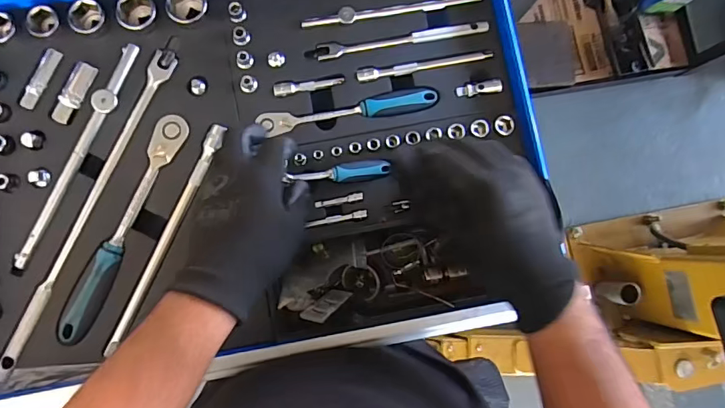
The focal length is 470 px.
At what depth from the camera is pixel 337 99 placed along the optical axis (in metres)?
0.49

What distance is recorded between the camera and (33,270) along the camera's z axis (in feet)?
1.49

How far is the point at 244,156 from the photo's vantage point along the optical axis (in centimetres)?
38.8

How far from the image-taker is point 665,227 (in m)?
1.47

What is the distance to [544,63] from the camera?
4.396 ft

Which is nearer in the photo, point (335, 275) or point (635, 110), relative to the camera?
point (335, 275)

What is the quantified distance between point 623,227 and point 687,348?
0.37m

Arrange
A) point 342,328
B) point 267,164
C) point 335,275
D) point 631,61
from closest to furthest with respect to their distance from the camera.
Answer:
point 267,164 → point 342,328 → point 335,275 → point 631,61

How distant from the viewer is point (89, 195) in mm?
464

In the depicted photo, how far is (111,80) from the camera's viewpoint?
475 mm

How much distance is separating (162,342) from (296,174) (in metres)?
0.20

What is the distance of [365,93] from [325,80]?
0.04m

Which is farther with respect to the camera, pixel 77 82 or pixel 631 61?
pixel 631 61

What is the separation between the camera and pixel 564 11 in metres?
1.45

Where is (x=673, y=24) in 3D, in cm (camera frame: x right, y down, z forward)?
(95.3, -55.1, 146.3)

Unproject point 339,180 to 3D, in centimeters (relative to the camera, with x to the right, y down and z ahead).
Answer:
(-2.3, -2.3, 47.1)

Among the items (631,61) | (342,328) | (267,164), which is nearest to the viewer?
(267,164)

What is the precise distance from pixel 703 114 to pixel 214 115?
5.221 feet

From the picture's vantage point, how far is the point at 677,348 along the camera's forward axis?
1176 millimetres

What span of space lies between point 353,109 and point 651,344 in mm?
1135

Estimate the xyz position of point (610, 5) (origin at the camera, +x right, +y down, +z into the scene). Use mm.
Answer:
(738, -594, 1417)

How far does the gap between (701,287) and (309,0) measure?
1.14 m

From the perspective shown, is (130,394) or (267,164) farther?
(267,164)
